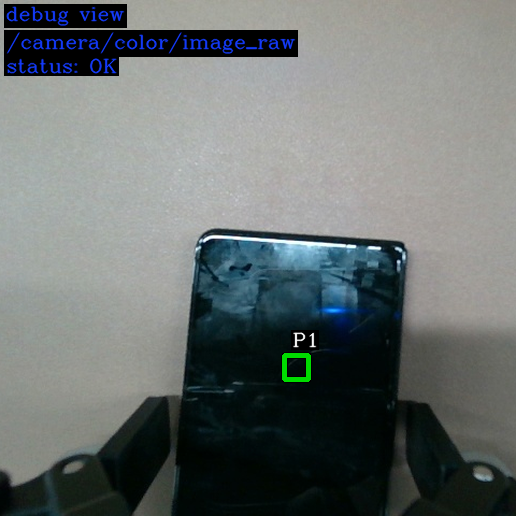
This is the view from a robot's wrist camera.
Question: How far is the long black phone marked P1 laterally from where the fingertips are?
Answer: Best guess: 0.3 centimeters right.

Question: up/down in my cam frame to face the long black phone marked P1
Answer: Move the hand up.

